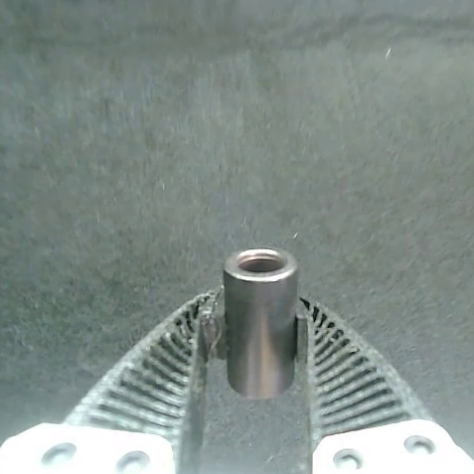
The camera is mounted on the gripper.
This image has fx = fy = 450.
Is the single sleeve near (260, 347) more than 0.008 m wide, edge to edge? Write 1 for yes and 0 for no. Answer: 1
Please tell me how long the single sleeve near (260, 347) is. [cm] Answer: About 4.0 cm, I think.
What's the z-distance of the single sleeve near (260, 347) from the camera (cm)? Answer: 11.6 cm, roughly.
